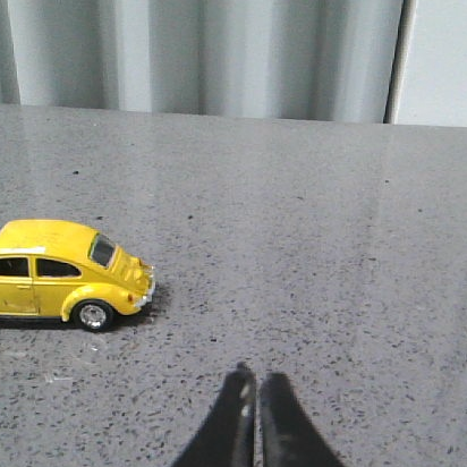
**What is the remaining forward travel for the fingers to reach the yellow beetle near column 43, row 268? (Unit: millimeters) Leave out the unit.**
133

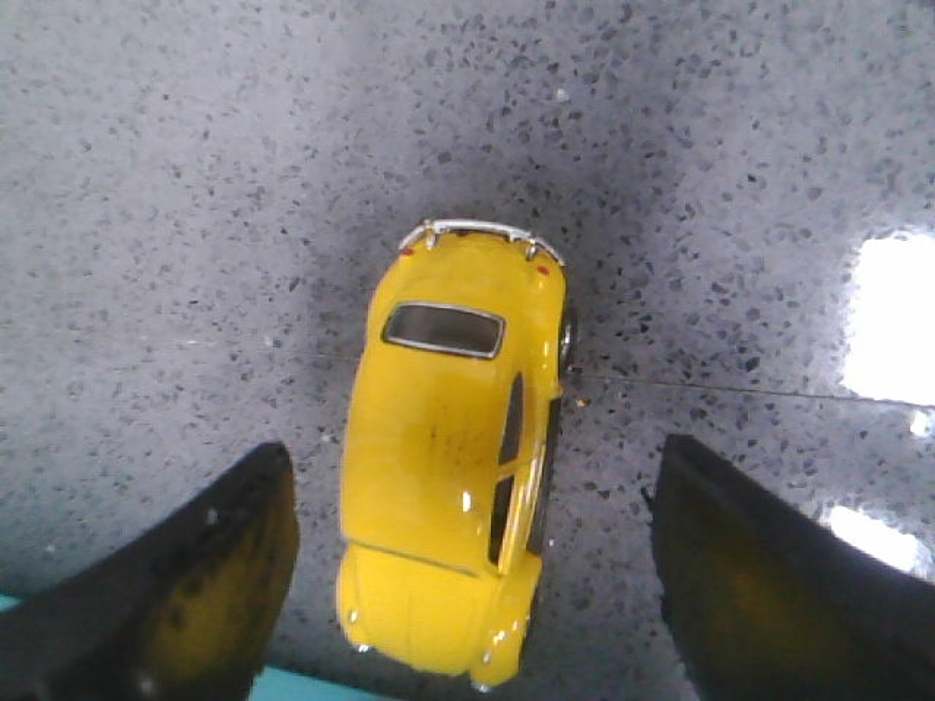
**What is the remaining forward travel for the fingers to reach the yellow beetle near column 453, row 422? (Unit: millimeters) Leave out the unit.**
27

